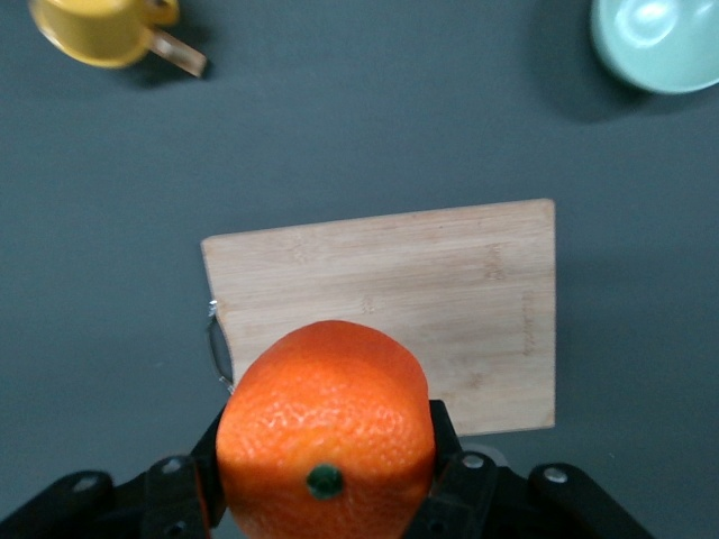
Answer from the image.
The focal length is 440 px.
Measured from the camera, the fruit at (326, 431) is 113 millimeters away.
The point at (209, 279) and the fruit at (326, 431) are 342 millimeters apart.
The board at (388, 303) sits 425 millimeters from the camera.
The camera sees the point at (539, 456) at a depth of 483 millimeters.
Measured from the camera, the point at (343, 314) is 429 millimeters away.
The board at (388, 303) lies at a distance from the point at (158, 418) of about 289 millimeters.
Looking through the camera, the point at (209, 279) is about 424 millimeters away.
